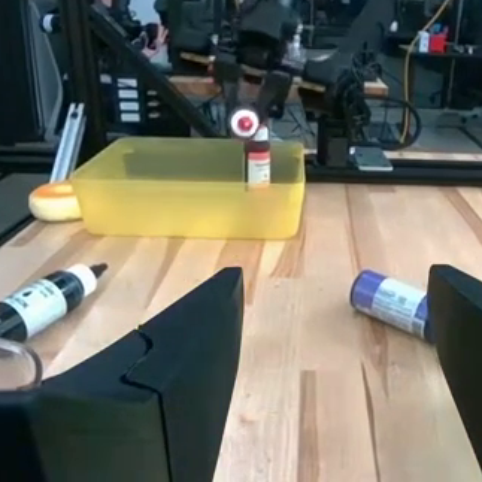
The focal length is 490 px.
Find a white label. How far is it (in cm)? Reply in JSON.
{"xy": [39, 302], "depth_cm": 36.4}
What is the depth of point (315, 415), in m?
0.308
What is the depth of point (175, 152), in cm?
68.5
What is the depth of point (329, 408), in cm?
31.3
